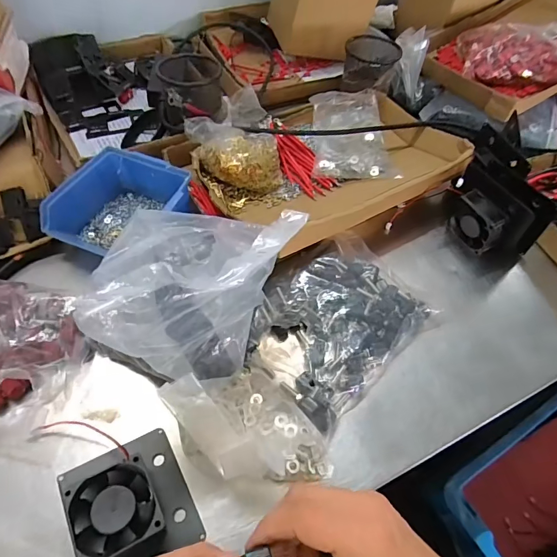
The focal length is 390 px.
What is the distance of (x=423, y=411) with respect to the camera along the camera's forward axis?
0.379 metres

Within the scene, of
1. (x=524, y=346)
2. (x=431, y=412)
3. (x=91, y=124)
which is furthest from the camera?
(x=91, y=124)

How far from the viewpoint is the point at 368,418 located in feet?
1.224

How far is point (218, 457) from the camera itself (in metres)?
0.314

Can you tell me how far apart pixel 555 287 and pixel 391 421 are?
0.956ft

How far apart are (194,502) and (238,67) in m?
0.688

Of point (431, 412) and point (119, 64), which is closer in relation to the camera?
point (431, 412)

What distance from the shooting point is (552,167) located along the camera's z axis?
1.893ft

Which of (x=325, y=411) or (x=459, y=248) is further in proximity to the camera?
(x=459, y=248)

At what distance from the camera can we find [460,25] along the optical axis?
0.727 meters

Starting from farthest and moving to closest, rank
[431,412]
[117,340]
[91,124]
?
[91,124]
[431,412]
[117,340]

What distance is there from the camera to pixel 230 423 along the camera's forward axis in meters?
0.316

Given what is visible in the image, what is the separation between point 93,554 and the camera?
27.6cm

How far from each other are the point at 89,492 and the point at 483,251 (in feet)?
1.585

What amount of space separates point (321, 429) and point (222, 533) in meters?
0.115

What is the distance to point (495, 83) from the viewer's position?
0.644 m

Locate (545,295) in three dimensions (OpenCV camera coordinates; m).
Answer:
(0.334, 0.022, 0.493)

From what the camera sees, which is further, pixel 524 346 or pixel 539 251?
pixel 539 251

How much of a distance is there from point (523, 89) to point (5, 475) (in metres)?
0.846

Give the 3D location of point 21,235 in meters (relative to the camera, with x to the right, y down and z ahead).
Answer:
(-0.305, -0.051, 0.467)

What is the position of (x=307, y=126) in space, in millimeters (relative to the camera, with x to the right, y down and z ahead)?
(43, -226, 586)

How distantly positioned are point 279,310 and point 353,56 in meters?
0.451

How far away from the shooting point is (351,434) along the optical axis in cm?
36.3
